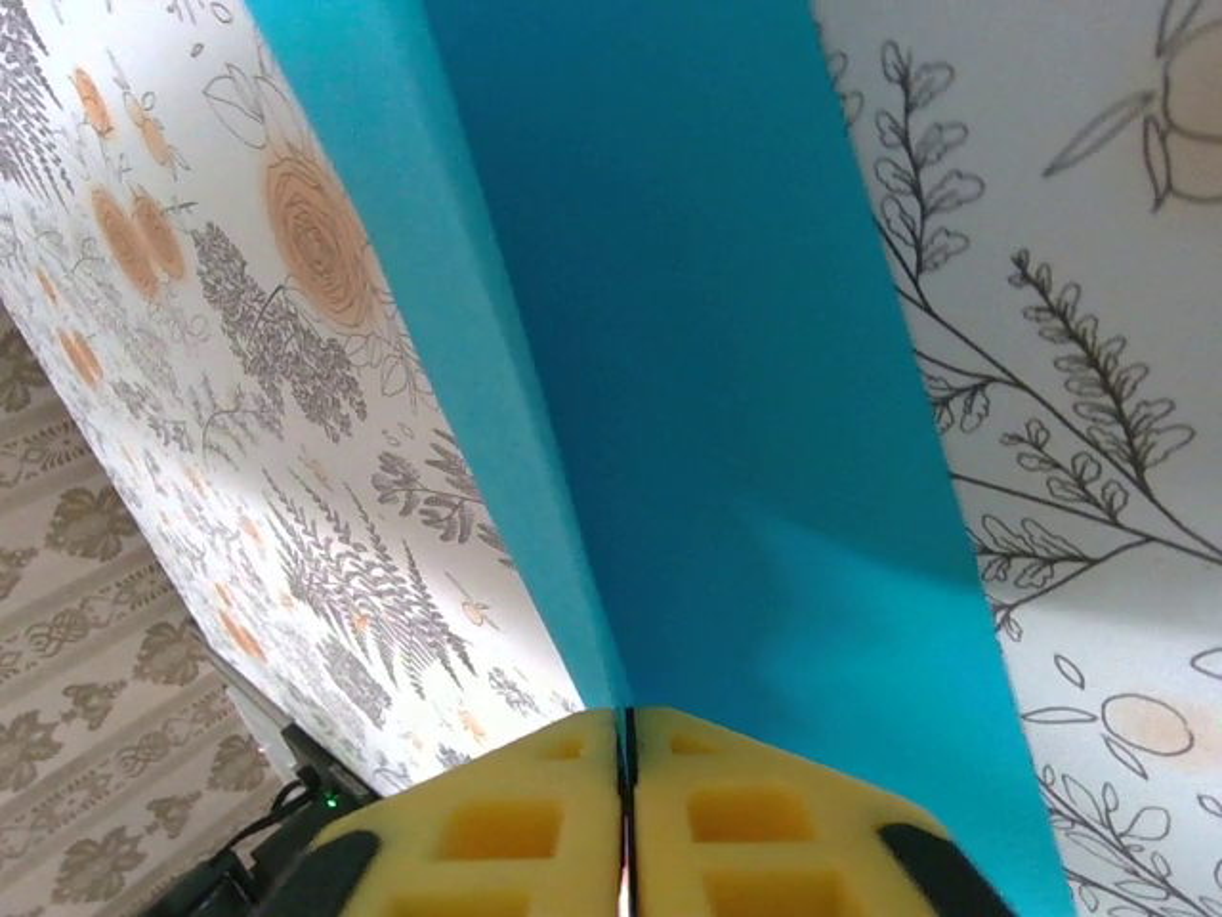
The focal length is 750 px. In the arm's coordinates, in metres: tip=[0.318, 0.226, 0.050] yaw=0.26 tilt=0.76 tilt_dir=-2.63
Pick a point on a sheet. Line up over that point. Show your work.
Sheet: pixel (728, 381)
Spot straight below the gripper: (753, 615)
Offset right in the picture: about -0.008 m
Offset up in the picture: about 0.036 m
Picture right, in the arm's axes = (cos(yaw), sin(yaw)) = (cos(0.26), sin(0.26)) = (0.966, 0.257)
Picture up, in the arm's axes = (-sin(yaw), cos(yaw)) = (-0.257, 0.966)
Move = offset right * picture right + offset up * picture up = -0.008 * (0.966, 0.257) + 0.036 * (-0.257, 0.966) = (-0.017, 0.033) m
Goal = tip + move = (0.318, 0.226) + (-0.017, 0.033) = (0.301, 0.259) m
Length of the move = sqrt((-0.017)^2 + 0.033^2) = 0.037 m
Lined up to begin with (within 0.02 m)? 0.037 >= 0.02, so no
